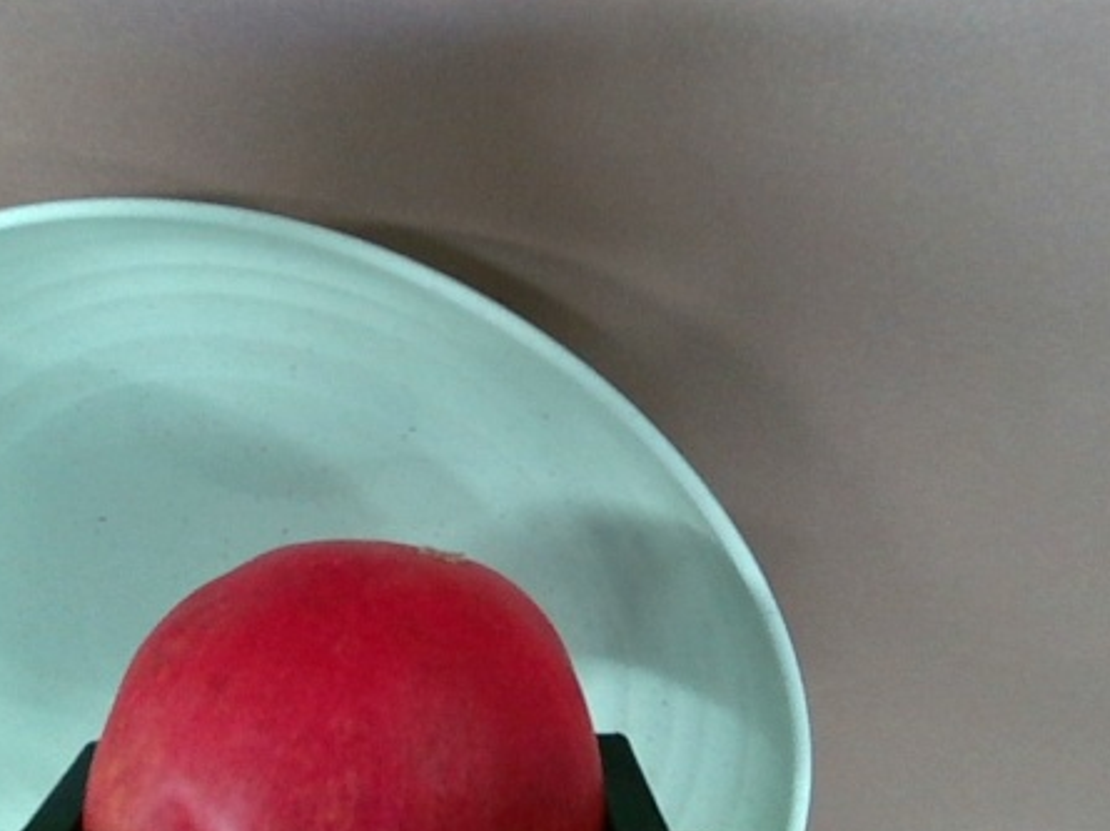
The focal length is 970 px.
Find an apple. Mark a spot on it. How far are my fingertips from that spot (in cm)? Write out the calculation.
Where the fingertips would meet: pixel (358, 799), depth: about 16.4 cm
Apple: pixel (347, 792), depth: about 11.2 cm
Forward = object depth - fingertip depth = 11.2 - 16.4 = -5.2 cm
Right of the fingertips: about 0.2 cm
Down from the fingertips: about -2.0 cm
Straight-line distance = sqrt(forward^2 + right^2 + down^2) = sqrt((-5.2)^2 + 0.2^2 + (-2.0)^2) = 5.6 cm
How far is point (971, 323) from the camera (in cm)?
15.5
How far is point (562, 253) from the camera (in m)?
0.163
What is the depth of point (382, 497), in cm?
18.1
